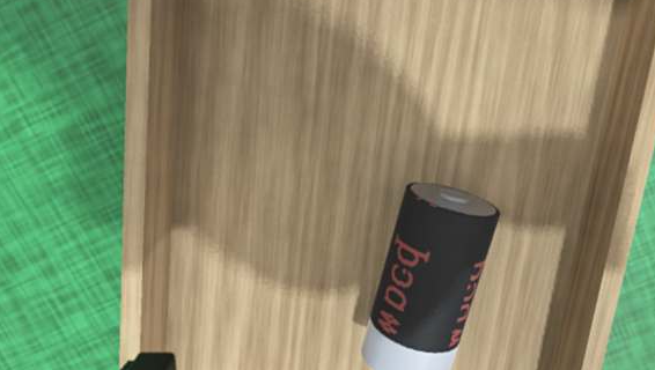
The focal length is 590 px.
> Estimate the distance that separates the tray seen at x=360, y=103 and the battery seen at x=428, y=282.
Approximately 5.3cm
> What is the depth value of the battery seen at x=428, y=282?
Approximately 14.9cm
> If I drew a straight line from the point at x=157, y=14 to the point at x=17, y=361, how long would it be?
Approximately 12.4cm
